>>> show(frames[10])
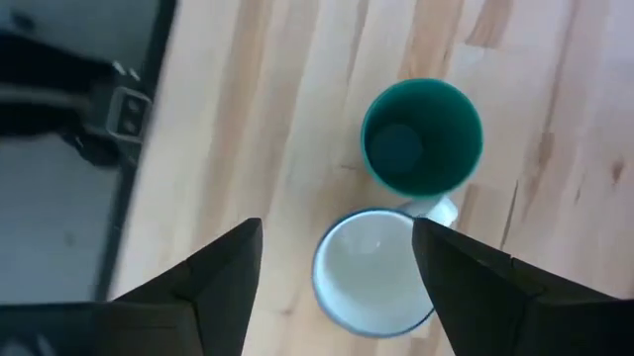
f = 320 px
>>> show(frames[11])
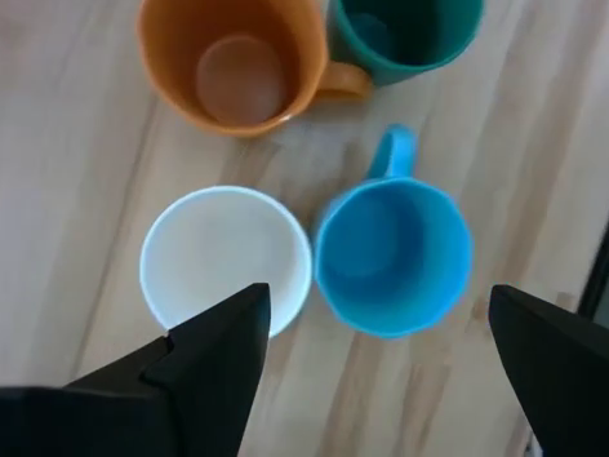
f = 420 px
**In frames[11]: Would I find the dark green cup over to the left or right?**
right

